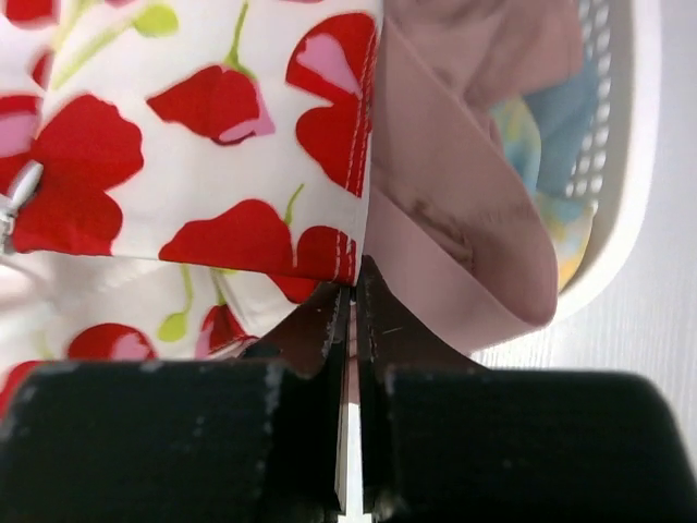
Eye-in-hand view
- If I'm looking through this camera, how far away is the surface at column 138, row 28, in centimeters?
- 16.2 cm from the camera.
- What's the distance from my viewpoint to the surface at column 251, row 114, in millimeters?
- 158 mm from the camera.
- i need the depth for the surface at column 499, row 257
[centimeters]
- The camera is 18.1 cm from the surface at column 499, row 257.
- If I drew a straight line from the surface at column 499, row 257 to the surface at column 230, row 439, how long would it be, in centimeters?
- About 16.6 cm.
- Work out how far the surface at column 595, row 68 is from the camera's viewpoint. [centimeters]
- Estimated at 20.9 cm.
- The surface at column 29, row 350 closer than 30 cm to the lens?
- Yes.
